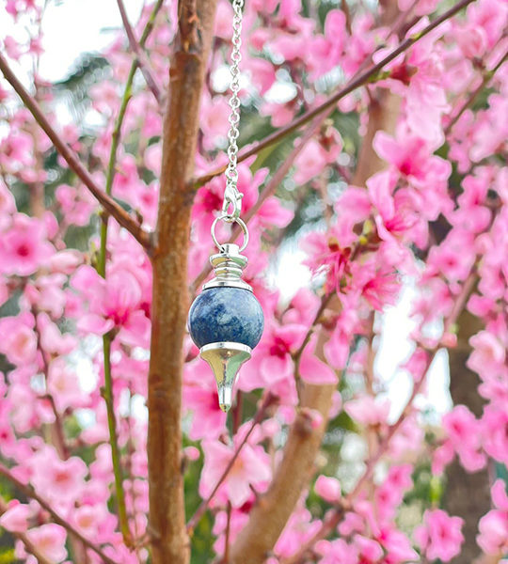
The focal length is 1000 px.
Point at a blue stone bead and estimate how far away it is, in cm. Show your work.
Location: (226, 317)
Edges: (189, 317), (262, 318)
Span in the image = sqrt((262 - 189)^2 + (318 - 317)^2) = 73 px
Actual span ≈ 1.9 cm
Distance = focal length * actual span / span in the image = 1000 * 1.9 / 73 = 26.0 cm
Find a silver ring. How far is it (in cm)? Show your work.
Location: (230, 220)
Edges: (212, 226), (247, 234)
Span in the image = sqrt((247 - 212)^2 + (234 - 226)^2) = 36 px
Actual span ≈ 1.0 cm
Distance = focal length * actual span / span in the image = 1000 * 1.0 / 36 = 27.8 cm
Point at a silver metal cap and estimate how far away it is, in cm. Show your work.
Location: (225, 367)
Edges: (225, 412), (226, 342)
Span in the image = sqrt((226 - 225)^2 + (412 - 342)^2) = 70 px
Actual span ≈ 1.8 cm
Distance = focal length * actual span / span in the image = 1000 * 1.8 / 70 = 25.7 cm
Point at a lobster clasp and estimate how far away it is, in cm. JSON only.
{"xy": [231, 202], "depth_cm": 28.3}
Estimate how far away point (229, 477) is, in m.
0.341
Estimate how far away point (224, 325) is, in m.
0.259
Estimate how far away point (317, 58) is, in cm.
42.0
